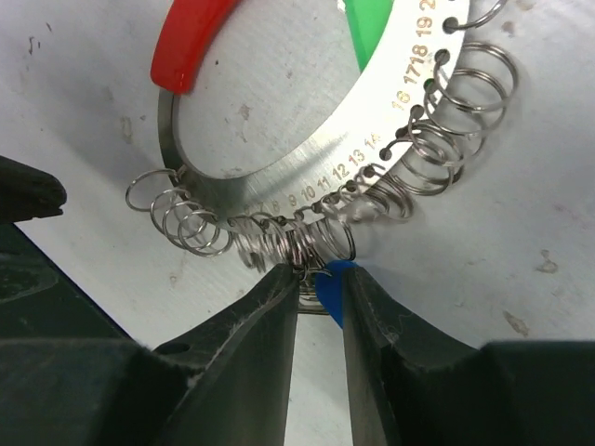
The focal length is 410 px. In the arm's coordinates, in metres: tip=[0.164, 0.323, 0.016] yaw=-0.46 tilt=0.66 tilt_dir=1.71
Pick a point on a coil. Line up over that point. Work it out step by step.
Coil: at (273, 239)
Going straight down, the gripper lands at: (324, 266)
Gap right in the picture ≈ -0.022 m
Gap up in the picture ≈ 0.007 m
Picture right, in the arm's axes = (cos(yaw), sin(yaw)) = (cos(-0.46), sin(-0.46)) = (0.896, -0.444)
Picture up, in the arm's axes = (-sin(yaw), cos(yaw)) = (0.444, 0.896)
Move = gap right × picture right + gap up × picture up = -0.022 × (0.896, -0.444) + 0.007 × (0.444, 0.896) = (-0.017, 0.016) m
New position = tip + move = (0.164, 0.323) + (-0.017, 0.016) = (0.147, 0.339) m
Distance to move = √((-0.017)² + 0.016²) = 0.023 m
Already lined up (within 0.02 m)? 0.023 ≥ 0.02, so no
